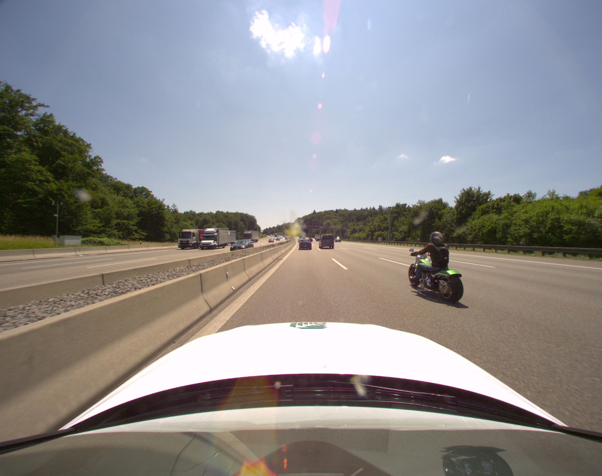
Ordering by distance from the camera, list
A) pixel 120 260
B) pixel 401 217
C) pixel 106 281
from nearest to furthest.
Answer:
pixel 106 281 < pixel 120 260 < pixel 401 217

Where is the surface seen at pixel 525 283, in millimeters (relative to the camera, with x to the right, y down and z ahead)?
(6872, 1449, 7038)

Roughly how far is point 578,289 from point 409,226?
47746 mm

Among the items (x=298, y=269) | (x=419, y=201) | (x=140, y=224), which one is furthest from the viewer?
(x=140, y=224)

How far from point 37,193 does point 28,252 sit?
2517 cm

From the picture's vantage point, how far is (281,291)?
6466 millimetres

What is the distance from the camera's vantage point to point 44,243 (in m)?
24.6

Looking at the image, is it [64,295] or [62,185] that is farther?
[62,185]

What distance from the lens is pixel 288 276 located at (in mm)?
9193

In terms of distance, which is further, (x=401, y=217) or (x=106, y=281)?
(x=401, y=217)

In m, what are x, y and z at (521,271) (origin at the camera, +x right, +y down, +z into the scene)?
(9.08, 1.43, 9.44)

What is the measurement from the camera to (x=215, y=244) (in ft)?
114

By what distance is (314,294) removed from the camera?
6098mm

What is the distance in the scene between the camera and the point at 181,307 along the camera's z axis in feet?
12.8

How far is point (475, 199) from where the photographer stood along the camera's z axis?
34843 millimetres

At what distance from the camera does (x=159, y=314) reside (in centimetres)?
334

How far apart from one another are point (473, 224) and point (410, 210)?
27.9 m

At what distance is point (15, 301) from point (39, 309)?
760 mm

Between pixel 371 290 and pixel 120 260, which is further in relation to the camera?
pixel 120 260

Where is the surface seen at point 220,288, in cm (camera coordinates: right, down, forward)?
(-209, 125, 553)

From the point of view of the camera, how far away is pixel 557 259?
13.8 m

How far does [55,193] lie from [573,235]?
206 feet

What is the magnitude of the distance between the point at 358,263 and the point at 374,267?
1978 mm
